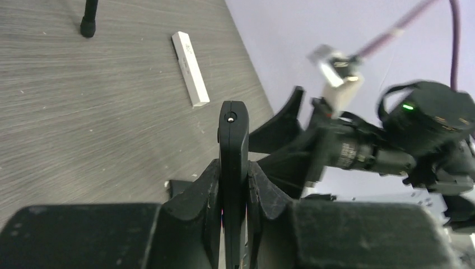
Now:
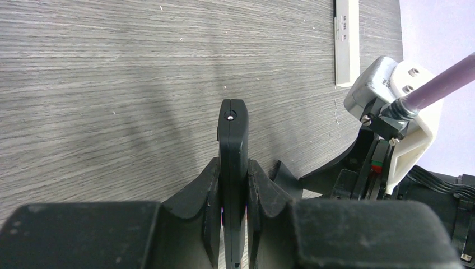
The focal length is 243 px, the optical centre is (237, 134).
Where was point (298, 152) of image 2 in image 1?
[170, 160]
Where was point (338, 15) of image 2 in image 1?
[179, 58]
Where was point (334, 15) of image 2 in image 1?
[177, 59]
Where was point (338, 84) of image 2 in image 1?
[194, 105]
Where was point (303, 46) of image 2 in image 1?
[154, 86]
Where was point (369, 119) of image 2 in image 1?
moved
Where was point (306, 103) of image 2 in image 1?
[168, 125]
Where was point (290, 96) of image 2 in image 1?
[151, 123]
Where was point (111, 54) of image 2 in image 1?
out of view
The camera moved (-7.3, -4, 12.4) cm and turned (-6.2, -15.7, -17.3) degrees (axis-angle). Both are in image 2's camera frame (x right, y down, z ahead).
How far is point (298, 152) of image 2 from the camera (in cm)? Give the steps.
Same point in image 1: (170, 160)
Lens distortion: small
With the camera's turn undone = (170, 160) rotated by (6.2, 15.7, 17.3) degrees = (237, 123)
Shift in x = 237 - 298 = -61 px
Pixels from centre = 237 - 237 = 0 px
Depth = (focal length * move right - pixels from centre * move ahead) / shift = (243 * (-7.3) - 0 * 12.4) / (-61) = (-1773.9 - 0) / (-61) = -1773.9 / (-61) = 29.1 cm
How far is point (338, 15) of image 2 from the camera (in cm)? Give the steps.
Same point in image 1: (179, 58)
Lens distortion: small
With the camera's turn undone = (179, 58) rotated by (6.2, 15.7, 17.3) degrees = (275, 25)
Shift in x = 275 - 338 = -63 px
Pixels from centre = 275 - 237 = 38 px
Depth = (focal length * move right - pixels from centre * move ahead) / shift = (243 * (-7.3) - 38 * 12.4) / (-63) = (-1773.9 - 471.2) / (-63) = -2245.1 / (-63) = 35.6 cm
